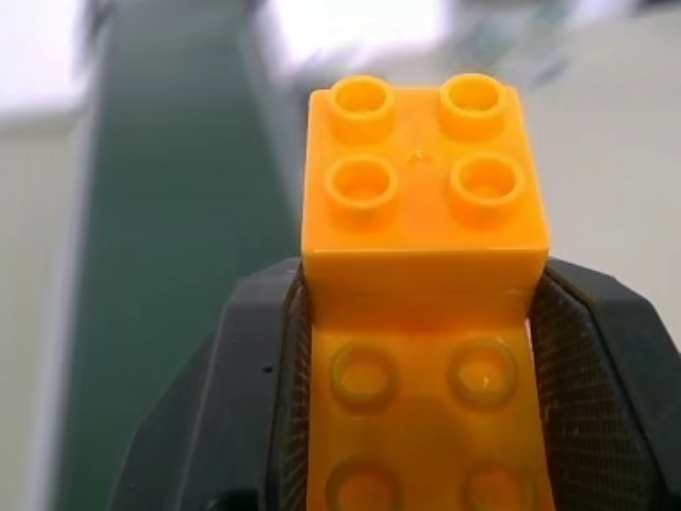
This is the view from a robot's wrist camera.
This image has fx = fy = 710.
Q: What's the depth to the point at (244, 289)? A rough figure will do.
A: 88 millimeters
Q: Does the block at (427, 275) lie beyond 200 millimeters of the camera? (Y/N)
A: N
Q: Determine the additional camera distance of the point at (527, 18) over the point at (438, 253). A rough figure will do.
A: 406 millimeters
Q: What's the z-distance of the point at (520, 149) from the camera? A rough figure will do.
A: 97 millimeters
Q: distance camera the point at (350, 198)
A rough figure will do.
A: 96 millimeters
